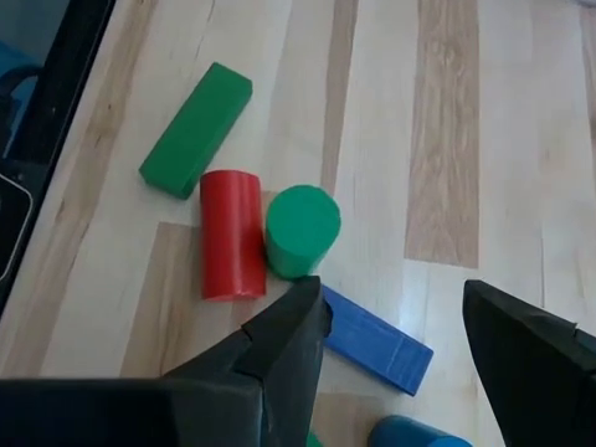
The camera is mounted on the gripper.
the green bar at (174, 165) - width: 0.025 meters
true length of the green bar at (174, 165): 0.075 meters
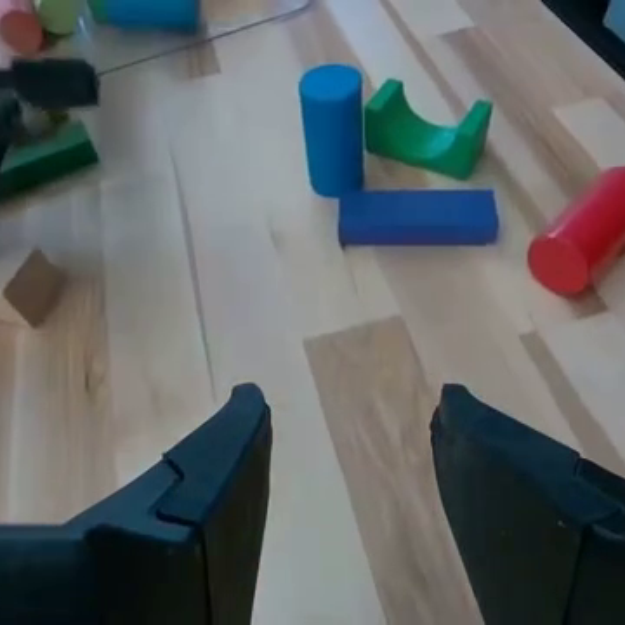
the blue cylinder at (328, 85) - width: 0.028 meters
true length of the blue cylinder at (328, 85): 0.064 meters
